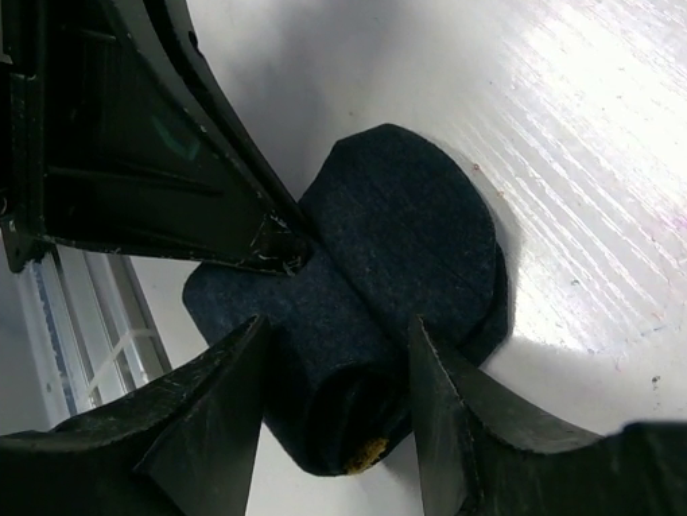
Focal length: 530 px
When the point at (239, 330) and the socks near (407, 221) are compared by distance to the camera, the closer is the point at (239, 330).
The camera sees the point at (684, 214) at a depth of 5 in.
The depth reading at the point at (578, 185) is 5 in.
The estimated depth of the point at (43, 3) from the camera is 5 in.
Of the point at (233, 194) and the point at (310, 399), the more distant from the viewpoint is the point at (233, 194).
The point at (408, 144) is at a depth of 7 in.
